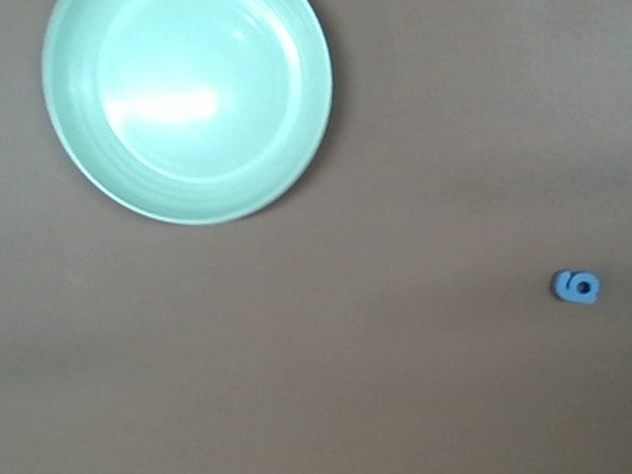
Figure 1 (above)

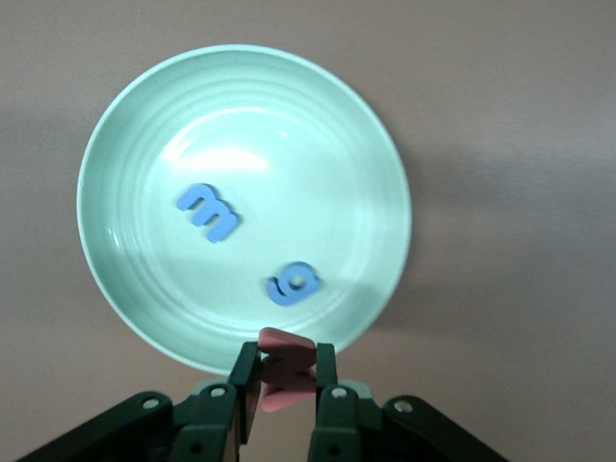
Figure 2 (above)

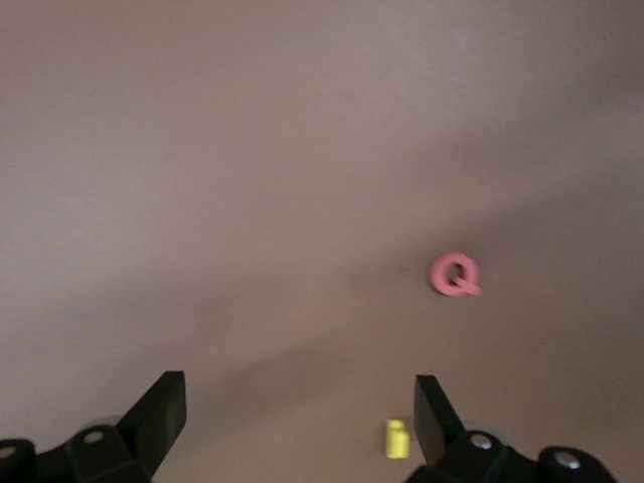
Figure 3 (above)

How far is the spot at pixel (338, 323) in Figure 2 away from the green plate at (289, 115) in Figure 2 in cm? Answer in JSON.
{"estimate_cm": 13.5}
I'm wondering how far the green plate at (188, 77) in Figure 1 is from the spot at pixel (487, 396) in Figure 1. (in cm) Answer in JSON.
{"estimate_cm": 33.8}
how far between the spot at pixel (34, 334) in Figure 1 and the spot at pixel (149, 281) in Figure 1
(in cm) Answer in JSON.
{"estimate_cm": 10.2}
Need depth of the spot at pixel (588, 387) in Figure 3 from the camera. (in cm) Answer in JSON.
{"estimate_cm": 31.7}
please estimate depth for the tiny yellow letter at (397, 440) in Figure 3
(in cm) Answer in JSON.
{"estimate_cm": 30.4}
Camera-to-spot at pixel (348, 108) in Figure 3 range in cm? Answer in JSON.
{"estimate_cm": 27.2}
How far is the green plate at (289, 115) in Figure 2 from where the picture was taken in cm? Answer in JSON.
{"estimate_cm": 22.8}
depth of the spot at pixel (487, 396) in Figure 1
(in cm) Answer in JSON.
{"estimate_cm": 51.9}
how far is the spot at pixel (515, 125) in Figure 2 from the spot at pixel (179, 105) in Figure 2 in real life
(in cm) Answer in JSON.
{"estimate_cm": 20.6}
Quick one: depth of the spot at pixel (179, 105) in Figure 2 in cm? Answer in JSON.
{"estimate_cm": 22.4}
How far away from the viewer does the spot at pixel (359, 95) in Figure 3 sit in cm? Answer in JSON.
{"estimate_cm": 27.1}
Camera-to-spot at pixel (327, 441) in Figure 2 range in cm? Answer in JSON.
{"estimate_cm": 8.8}
